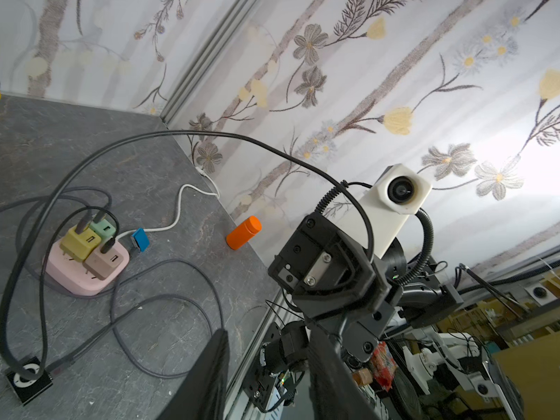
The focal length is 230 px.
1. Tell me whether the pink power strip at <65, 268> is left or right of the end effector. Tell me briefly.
Going by the photo, left.
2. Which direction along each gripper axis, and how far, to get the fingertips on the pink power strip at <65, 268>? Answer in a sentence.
Go 30.4 cm left, 15.0 cm down and 21.5 cm forward.
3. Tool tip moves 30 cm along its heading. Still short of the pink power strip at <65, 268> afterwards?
No
